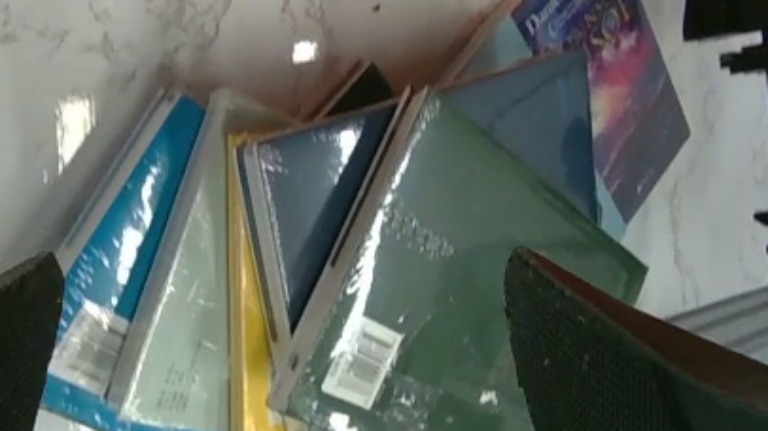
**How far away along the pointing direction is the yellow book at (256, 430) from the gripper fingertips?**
3.9 centimeters more.

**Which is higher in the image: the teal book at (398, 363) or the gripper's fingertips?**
The gripper's fingertips are higher in the image.

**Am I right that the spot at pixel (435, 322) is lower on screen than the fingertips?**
Yes.

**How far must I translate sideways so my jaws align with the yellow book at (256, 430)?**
1.1 centimeters to the left or so.

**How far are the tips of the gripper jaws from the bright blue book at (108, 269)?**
roughly 19.5 centimeters

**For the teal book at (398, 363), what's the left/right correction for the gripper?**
Roughly 5.1 centimeters to the right for the teal book at (398, 363).

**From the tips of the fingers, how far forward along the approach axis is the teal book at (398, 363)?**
5.8 centimeters.

